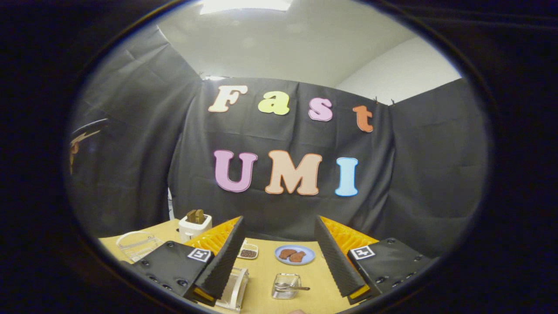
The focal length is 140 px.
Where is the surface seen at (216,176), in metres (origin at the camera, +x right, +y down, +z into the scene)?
(-0.434, 0.105, 0.883)

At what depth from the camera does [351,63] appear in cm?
144.1

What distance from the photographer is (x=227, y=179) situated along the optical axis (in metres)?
0.883

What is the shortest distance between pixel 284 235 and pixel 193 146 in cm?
95.8

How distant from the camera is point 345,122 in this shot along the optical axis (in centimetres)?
97.4

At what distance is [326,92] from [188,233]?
1.392 metres

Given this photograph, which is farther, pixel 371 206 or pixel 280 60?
pixel 280 60

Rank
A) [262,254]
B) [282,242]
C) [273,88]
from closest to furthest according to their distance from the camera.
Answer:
[262,254], [282,242], [273,88]

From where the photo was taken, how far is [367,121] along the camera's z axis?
0.982 metres

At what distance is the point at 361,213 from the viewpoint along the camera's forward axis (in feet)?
2.835

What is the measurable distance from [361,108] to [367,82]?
891 mm

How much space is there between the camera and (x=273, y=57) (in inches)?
58.96

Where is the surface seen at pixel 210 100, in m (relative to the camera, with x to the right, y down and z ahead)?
(-0.587, -0.596, 0.976)

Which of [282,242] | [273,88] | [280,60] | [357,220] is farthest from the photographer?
[280,60]

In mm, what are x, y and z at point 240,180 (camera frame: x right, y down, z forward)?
(-263, 133, 885)

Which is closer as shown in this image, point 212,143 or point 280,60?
point 212,143

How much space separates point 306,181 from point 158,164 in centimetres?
106.2

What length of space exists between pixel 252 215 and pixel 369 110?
4.399 ft

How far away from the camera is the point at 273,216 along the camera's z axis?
85.6 cm

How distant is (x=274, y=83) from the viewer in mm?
1017

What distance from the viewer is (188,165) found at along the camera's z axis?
0.874 metres

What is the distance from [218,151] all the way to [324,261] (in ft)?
3.233
